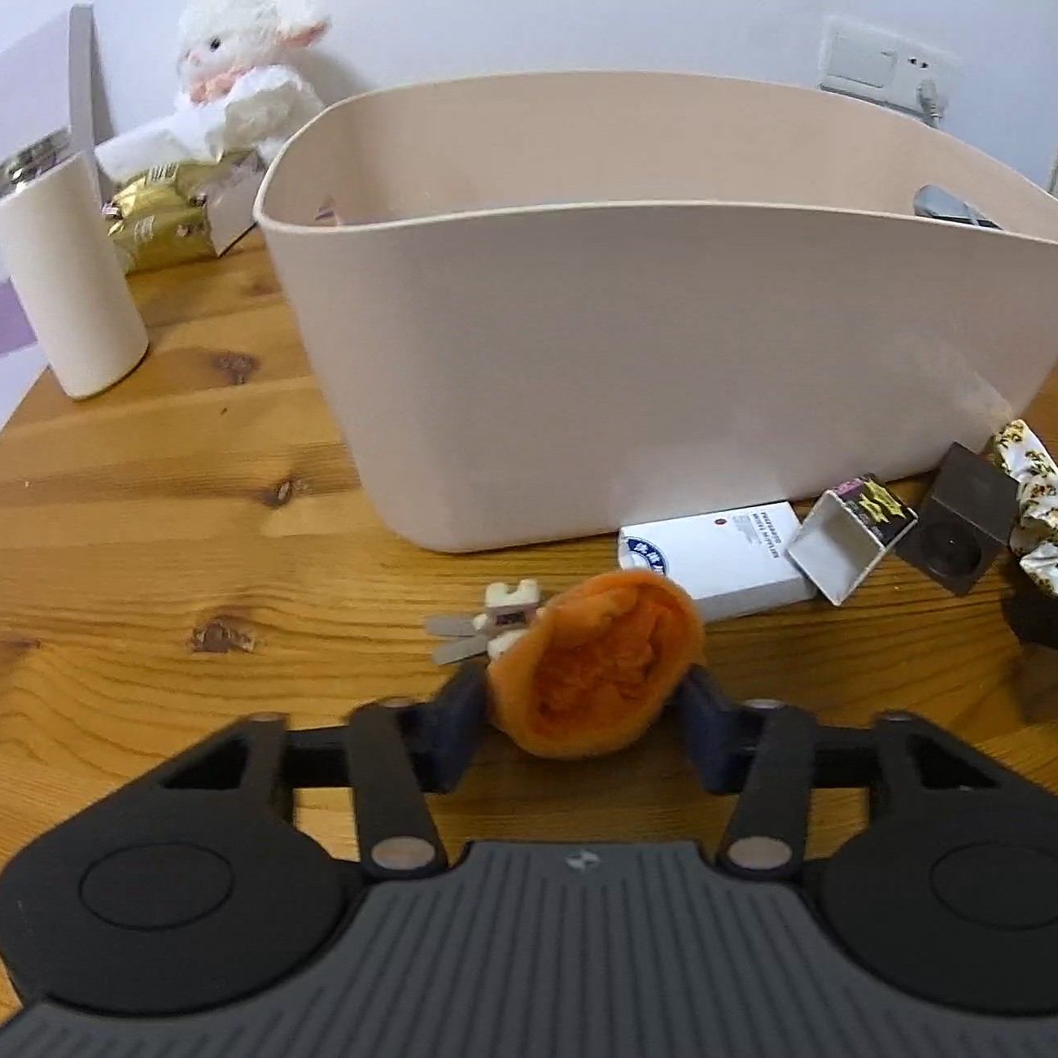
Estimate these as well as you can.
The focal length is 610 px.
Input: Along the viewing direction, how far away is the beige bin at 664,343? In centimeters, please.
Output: 13.1 cm
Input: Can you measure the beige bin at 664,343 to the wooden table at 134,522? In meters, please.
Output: 0.221 m
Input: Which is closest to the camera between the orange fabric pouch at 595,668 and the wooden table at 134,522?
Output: the orange fabric pouch
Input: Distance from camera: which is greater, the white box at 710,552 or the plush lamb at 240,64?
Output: the plush lamb
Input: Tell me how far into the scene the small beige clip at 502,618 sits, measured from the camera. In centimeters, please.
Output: 16.6 cm
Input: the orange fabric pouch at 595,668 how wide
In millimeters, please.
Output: 52 mm
